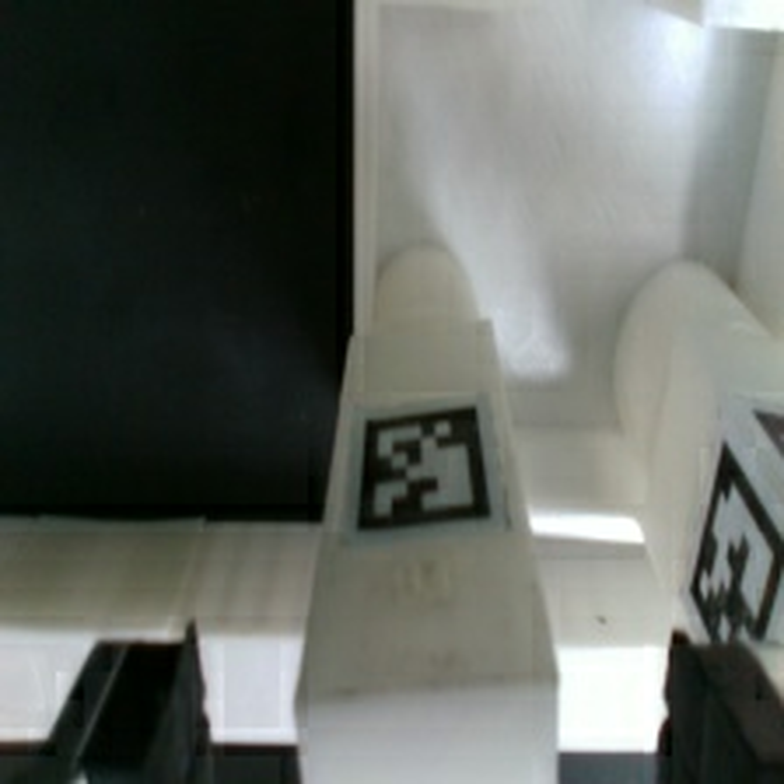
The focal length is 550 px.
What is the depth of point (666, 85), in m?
0.136
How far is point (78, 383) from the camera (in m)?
0.156
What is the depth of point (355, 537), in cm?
8.2
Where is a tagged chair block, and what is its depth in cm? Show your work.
Position in the image: (428, 491)
Edges: (320, 551), (533, 551)
Span in pixels = 533 - 320 = 213 px
True span ≈ 3.1 cm
Distance from the camera = focal length · true span / span in pixels = 550 · 3.1 / 213 = 8.0 cm
